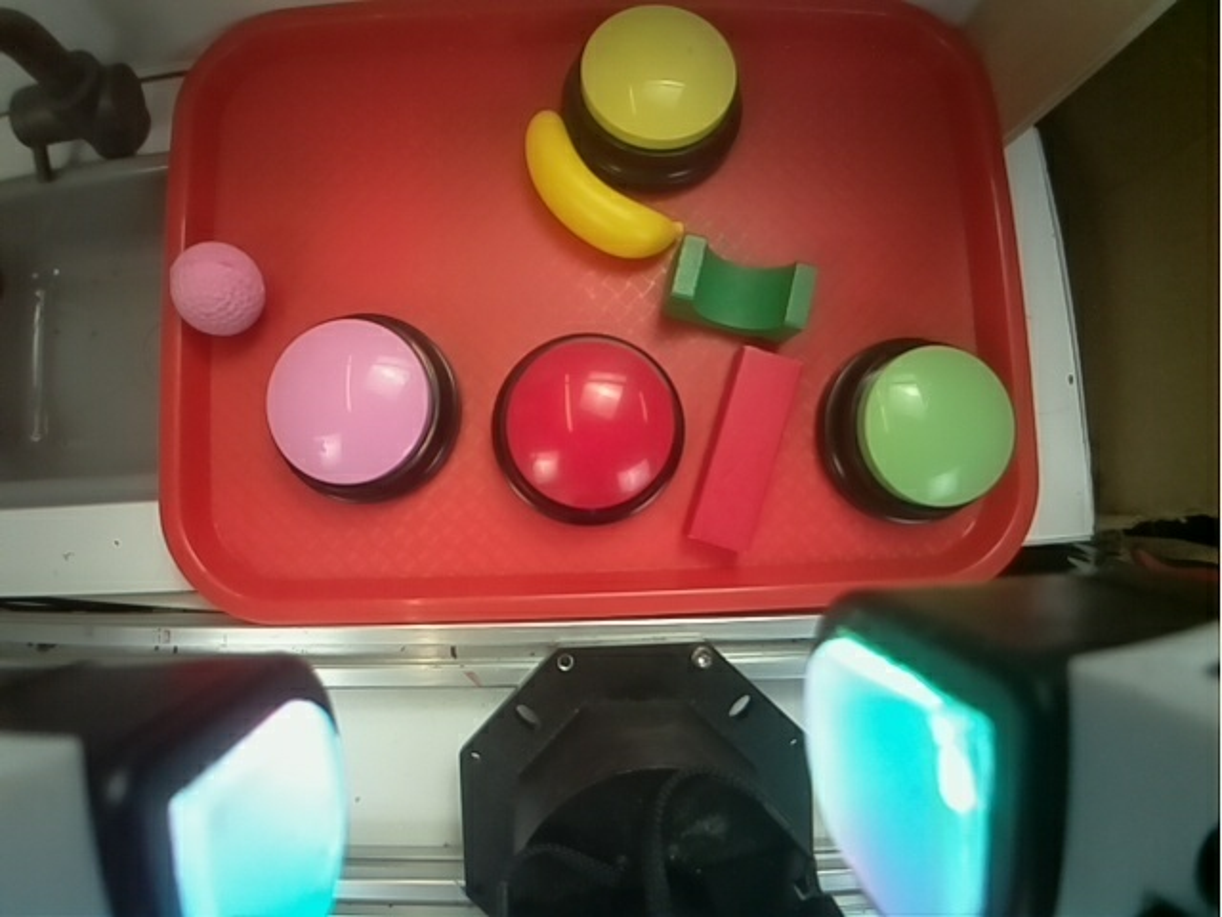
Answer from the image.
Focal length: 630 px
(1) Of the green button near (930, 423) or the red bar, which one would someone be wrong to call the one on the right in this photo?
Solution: The red bar.
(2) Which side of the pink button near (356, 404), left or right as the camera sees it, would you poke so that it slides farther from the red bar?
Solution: Right.
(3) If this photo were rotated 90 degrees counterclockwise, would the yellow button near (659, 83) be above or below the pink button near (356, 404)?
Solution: Above.
